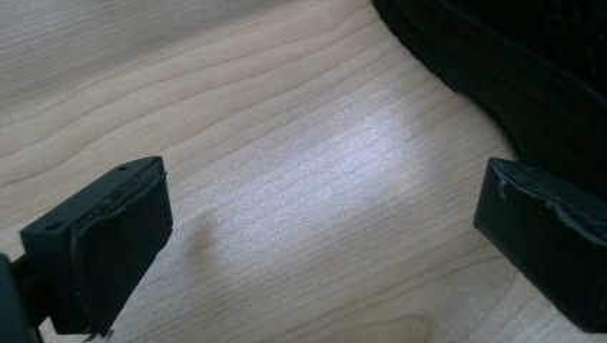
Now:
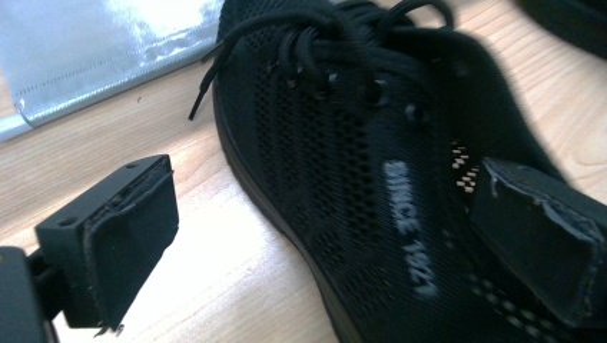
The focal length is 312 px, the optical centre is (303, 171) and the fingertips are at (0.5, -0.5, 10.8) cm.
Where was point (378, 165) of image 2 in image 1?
out of view
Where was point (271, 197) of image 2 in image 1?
[484, 29]
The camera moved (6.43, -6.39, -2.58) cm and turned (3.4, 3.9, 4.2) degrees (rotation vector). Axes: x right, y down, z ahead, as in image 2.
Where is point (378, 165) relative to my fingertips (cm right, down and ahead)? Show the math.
Same point in image 1: out of view, so can't triangulate
Depth ≈ 11.8 cm
Right of the camera = (x − centre x) × depth / focal length = (378 − 303) × 11.8 / 312 = 2.8 cm
Down from the camera = (y − centre y) × depth / focal length = (165 − 171) × 11.8 / 312 = -0.2 cm
Offset = (right, down, depth) − fingertips = (2.8, -0.2, 11.8) − (0.5, -0.5, 10.8) = (2.3, 0.3, 1.0) cm
Would closing now pinch that exact spot? maybe
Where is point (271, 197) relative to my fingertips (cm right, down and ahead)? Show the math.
Same point in image 1: (484, 29)
Lens distortion: small
Without the rotation = (484, 29) rotated by (-3.4, -3.9, -4.2) degrees = (443, 44)
Parallax in x = 443 − 271 = 172 px
Pixels from centre = 443 − 303 = 140 px
Depth = (focal length × move right − pixels from centre × move ahead) / parallax = (312 × 6.43 − 140 × (-2.58)) / 172 = (2006.16 − (-361.2)) / 172 = 2367.36 / 172 = 13.8 cm
Right of the camera = (x − centre x) × depth / focal length = (271 − 303) × 13.8 / 312 = -1.4 cm
Down from the camera = (y − centre y) × depth / focal length = (197 − 171) × 13.8 / 312 = 1.2 cm
Offset = (right, down, depth) − fingertips = (-1.4, 1.2, 13.8) − (0.5, -0.5, 10.8) = (-1.9, 1.7, 3.0) cm
Would closing now pinch that exact spot? no
